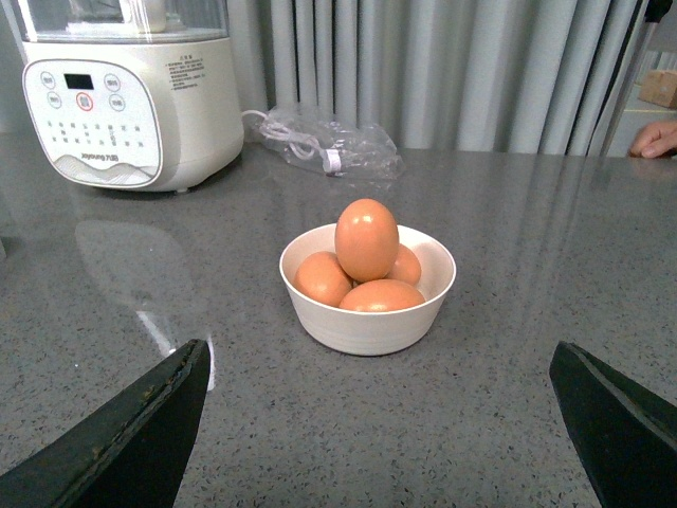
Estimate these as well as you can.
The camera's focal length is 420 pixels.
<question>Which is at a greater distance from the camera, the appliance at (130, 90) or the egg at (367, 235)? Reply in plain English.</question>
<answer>Depth comparison of the appliance at (130, 90) and the egg at (367, 235): the farther is the appliance.</answer>
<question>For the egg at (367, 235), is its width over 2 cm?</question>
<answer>yes</answer>
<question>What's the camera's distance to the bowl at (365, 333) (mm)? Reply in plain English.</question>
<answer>From the lens, the bowl at (365, 333) is about 248 mm away.</answer>
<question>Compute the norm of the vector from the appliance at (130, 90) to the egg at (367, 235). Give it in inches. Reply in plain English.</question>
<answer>Measured point to point, the appliance at (130, 90) and the egg at (367, 235) are 12.0 in apart.</answer>
